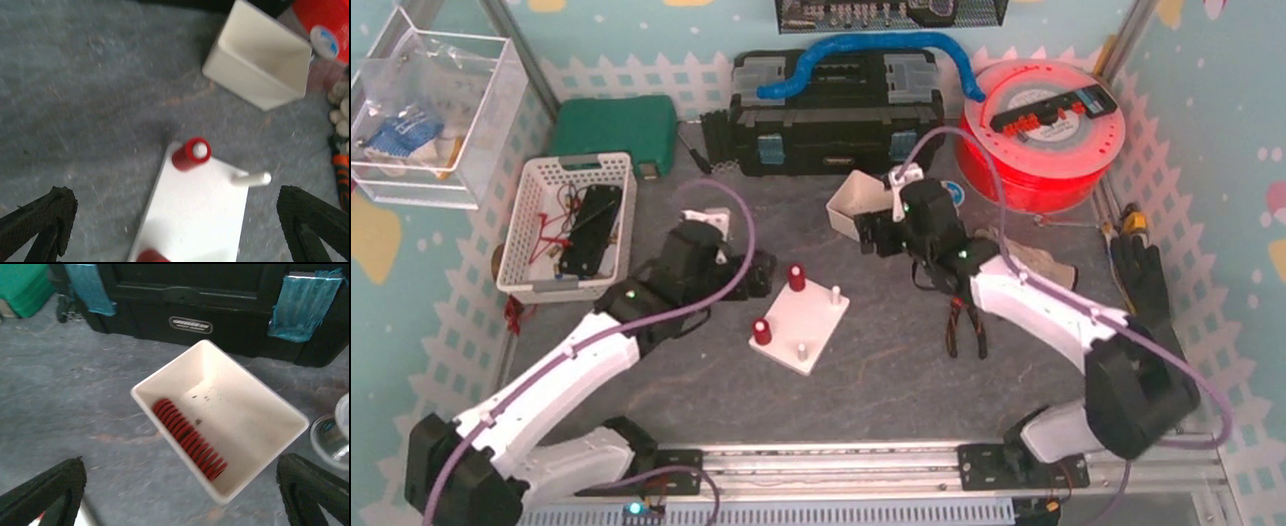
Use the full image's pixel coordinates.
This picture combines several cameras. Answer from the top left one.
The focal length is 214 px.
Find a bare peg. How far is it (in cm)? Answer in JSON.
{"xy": [251, 178], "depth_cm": 25.7}
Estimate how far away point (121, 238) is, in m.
0.237
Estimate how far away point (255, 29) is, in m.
0.354
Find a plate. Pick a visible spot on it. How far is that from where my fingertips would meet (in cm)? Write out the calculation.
Where the fingertips would meet: at (179, 208), depth ≈ 9.5 cm
Plate: at (196, 213), depth ≈ 25.8 cm
Ahead = object depth − fingertip depth = 25.8 − 9.5 = 16.3 cm
Right of the fingertips ≈ 2.2 cm
Down from the fingertips ≈ 6.3 cm
Distance = √(ahead² + right² + down²) = √(16.3² + 2.2² + 6.3²) = 17.6 cm
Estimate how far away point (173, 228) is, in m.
0.244
